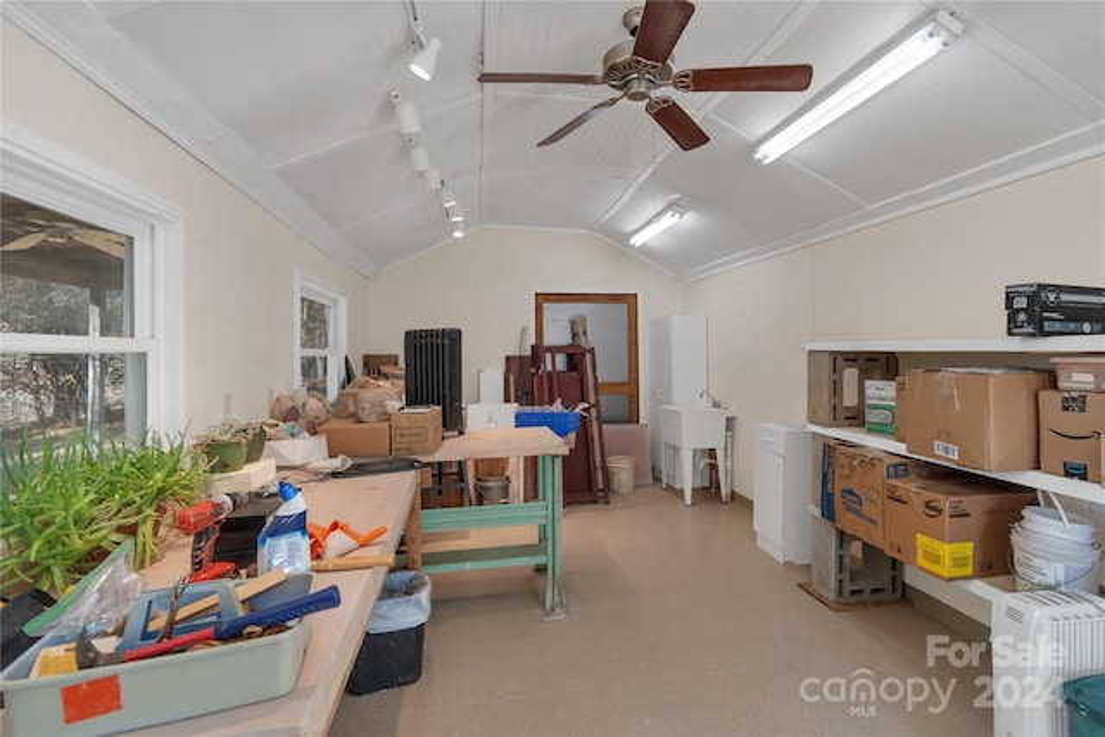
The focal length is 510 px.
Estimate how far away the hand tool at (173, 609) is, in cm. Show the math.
Edges: (185, 576), (161, 641)
True size parallel to the image plane ≈ 12.3 cm
Size in pixels = sqrt((185 - 161)^2 + (641 - 576)^2) = 69 px
Depth = focal length * true size / size in pixels = 510 * 12.3 / 69 = 90.9 cm
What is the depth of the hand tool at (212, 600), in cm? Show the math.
Edges: (148, 630), (288, 574)
True size parallel to the image plane ≈ 28.7 cm
Size in pixels = sqrt((288 - 148)^2 + (630 - 574)^2) = 151 px
Depth = focal length * true size / size in pixels = 510 * 28.7 / 151 = 96.9 cm
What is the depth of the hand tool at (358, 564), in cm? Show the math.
Edges: (311, 566), (395, 558)
True size parallel to the image plane ≈ 21.3 cm
Size in pixels = sqrt((395 - 311)^2 + (566 - 558)^2) = 84 px
Depth = focal length * true size / size in pixels = 510 * 21.3 / 84 = 129.3 cm
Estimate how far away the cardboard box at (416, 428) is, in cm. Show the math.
Edges: (389, 430), (443, 430)
True size parallel to the image plane ≈ 28.0 cm
Size in pixels = 443 - 389 = 54 px
Depth = focal length * true size / size in pixels = 510 * 28.0 / 54 = 264.4 cm
